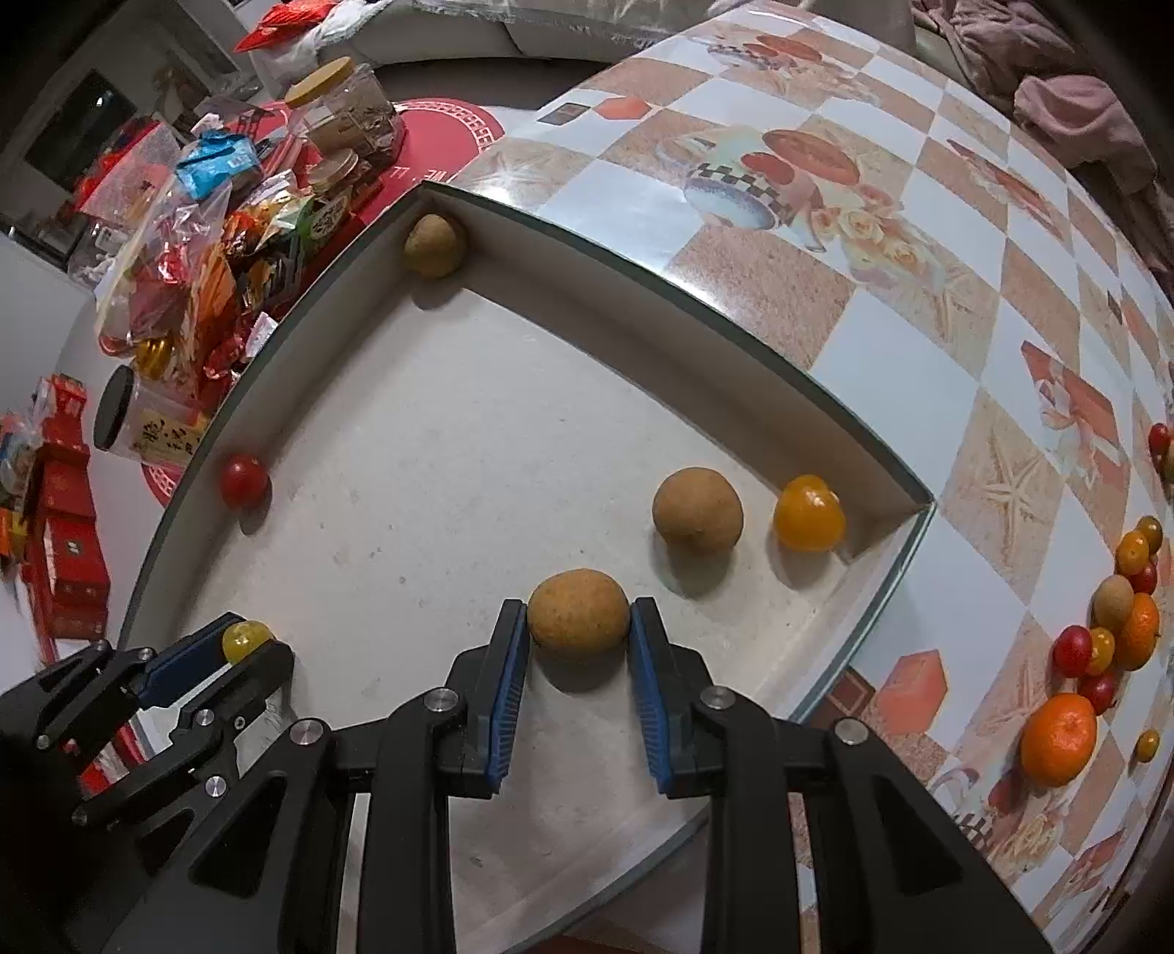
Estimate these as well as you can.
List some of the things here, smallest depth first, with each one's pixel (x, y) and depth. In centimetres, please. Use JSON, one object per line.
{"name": "red snack box", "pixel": [910, 700], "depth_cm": 11.1}
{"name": "red cherry tomato", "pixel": [244, 480], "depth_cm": 14.5}
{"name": "red round placemat", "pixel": [442, 136], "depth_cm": 46.7}

